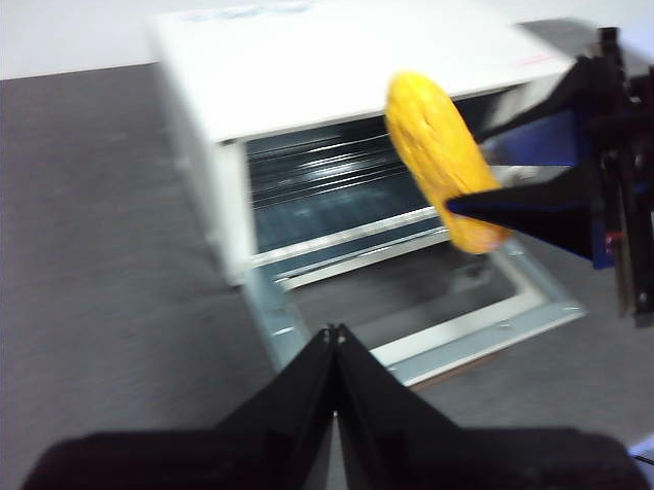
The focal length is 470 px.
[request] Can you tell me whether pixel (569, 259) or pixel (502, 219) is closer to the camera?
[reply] pixel (502, 219)
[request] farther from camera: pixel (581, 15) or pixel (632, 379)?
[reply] pixel (581, 15)
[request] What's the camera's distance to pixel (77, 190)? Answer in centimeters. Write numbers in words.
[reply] fifty-eight centimetres
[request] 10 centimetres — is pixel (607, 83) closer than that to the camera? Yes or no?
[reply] no
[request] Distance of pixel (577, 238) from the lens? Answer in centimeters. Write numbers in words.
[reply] twenty-four centimetres
